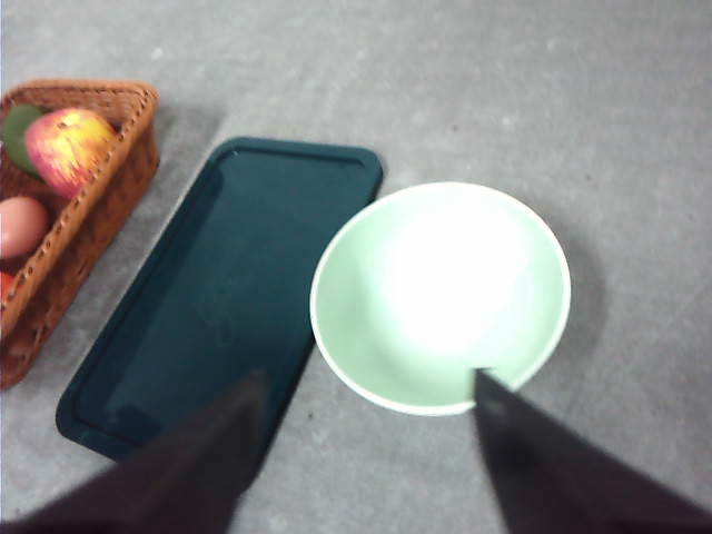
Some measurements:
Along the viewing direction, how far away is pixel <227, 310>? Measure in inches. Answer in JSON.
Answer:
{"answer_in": 14.1}
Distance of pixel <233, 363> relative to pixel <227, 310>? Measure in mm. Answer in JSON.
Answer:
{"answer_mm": 41}
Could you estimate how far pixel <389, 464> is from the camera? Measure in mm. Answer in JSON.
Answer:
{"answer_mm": 281}
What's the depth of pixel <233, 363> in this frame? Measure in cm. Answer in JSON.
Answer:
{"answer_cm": 33.5}
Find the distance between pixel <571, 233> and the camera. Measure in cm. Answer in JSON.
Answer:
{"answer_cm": 32.2}
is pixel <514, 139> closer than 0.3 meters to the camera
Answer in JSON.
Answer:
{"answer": false}
